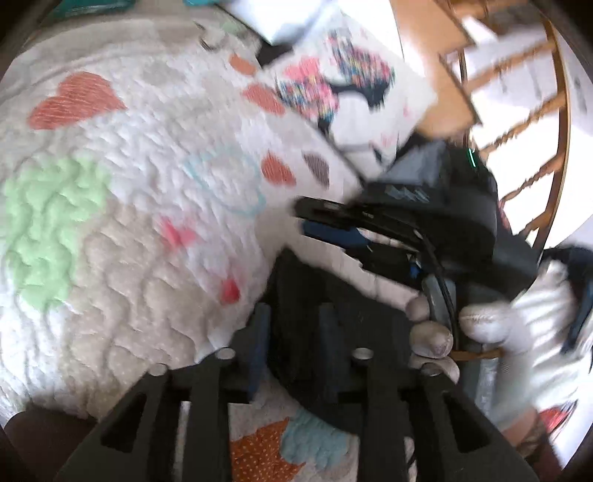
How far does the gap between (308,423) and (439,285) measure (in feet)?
0.482

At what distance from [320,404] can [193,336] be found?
0.364 ft

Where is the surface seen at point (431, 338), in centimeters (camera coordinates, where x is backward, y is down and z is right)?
(-10.5, 5.0, 7.6)

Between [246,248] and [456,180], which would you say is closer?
[456,180]

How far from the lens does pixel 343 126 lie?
421mm

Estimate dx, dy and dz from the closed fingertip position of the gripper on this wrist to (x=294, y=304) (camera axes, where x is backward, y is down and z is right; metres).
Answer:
(-0.051, 0.009, -0.001)

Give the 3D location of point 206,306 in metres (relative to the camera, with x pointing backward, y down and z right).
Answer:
(-0.134, 0.035, -0.057)

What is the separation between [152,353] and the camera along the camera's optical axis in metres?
0.098

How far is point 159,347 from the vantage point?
10.2 cm

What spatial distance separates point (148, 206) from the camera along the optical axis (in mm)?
129

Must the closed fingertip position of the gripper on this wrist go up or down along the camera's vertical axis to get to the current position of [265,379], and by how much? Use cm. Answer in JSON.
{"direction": "down", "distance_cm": 5.6}

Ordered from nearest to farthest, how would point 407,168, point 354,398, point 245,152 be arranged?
1. point 354,398
2. point 245,152
3. point 407,168

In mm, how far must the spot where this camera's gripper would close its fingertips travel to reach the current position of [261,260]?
75

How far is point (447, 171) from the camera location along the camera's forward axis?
0.132 meters

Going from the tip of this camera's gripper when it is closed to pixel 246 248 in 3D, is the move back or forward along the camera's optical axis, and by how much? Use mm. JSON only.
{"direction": "forward", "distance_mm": 57}

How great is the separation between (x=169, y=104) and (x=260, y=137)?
139mm

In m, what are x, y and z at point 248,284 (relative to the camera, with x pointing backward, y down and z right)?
(-0.170, 0.027, -0.036)

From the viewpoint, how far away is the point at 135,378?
0.085m

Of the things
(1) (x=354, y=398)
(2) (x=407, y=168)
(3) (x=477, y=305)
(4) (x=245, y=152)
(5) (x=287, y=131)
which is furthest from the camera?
(2) (x=407, y=168)

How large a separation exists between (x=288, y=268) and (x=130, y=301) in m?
0.134

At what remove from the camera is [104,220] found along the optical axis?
3.97 inches

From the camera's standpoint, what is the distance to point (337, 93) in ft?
1.244

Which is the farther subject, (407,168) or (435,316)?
(407,168)

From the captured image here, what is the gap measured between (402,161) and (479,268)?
472 mm

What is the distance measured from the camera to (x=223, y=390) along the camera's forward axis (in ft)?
0.203

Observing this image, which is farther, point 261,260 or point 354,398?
point 261,260

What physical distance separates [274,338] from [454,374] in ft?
0.406
